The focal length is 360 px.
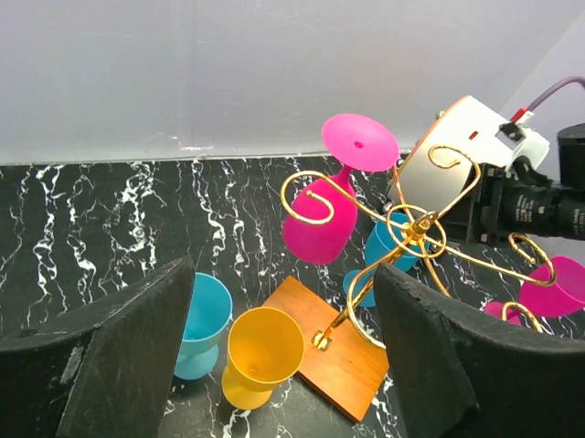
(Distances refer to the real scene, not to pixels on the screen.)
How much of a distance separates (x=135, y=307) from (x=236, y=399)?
1.469ft

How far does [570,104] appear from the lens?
77.0cm

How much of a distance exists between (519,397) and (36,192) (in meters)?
0.745

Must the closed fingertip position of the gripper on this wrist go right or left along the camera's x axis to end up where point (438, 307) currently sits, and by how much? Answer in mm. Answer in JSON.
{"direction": "right", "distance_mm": 41}

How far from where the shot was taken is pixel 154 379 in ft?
0.351

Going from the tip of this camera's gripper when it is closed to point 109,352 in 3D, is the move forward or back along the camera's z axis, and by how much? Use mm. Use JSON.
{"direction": "back", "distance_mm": 69}

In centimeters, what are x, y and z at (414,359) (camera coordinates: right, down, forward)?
(3.6, 3.9, 10.1)

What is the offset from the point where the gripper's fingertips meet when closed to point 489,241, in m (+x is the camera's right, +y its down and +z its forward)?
(0.245, 0.005, 0.275)

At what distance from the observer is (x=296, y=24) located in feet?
2.054

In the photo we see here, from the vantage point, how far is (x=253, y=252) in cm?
64.3

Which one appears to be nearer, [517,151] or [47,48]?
[517,151]

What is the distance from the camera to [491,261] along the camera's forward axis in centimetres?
75.1

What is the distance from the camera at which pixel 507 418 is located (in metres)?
0.061

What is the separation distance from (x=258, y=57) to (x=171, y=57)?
15.4 centimetres

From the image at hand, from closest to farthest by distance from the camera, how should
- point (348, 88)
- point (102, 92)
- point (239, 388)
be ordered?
point (239, 388), point (102, 92), point (348, 88)

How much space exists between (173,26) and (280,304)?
0.479m

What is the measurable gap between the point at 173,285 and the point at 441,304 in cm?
8.6

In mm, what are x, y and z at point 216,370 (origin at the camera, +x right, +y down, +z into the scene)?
(-99, 213, 507)

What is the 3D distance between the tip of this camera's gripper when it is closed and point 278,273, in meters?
0.483

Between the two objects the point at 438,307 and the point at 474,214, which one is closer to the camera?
the point at 438,307

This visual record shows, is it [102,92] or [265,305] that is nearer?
[265,305]

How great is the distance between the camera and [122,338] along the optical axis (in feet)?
0.285

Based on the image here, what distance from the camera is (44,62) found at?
557mm

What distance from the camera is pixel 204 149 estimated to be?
76.8 cm

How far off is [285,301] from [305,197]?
23.0cm

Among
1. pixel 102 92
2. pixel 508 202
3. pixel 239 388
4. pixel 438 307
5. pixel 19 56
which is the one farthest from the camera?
pixel 102 92

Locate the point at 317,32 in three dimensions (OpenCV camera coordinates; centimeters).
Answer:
(5.8, -34.6, 64.9)
